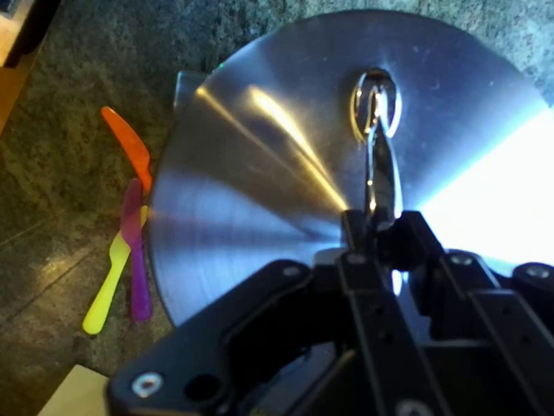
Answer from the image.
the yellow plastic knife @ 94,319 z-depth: 54.7 cm
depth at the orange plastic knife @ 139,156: 50.9 cm
